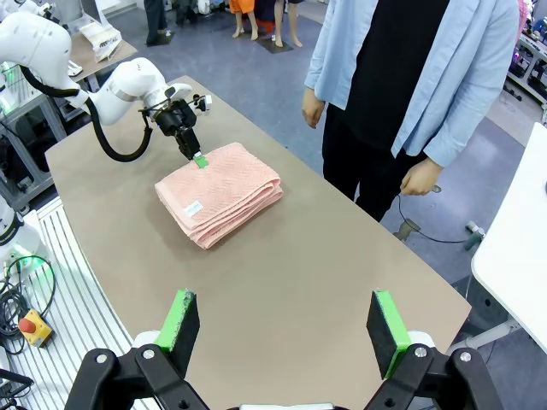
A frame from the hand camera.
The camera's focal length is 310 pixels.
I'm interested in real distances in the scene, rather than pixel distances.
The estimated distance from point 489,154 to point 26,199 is 145.6 inches.
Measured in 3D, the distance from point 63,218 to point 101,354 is 39.3 inches.
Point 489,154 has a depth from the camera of 87.4 inches.
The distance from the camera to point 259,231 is 27.2 inches.
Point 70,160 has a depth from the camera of 31.5 inches.
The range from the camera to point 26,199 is 65.3 inches.
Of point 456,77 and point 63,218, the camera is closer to point 456,77.
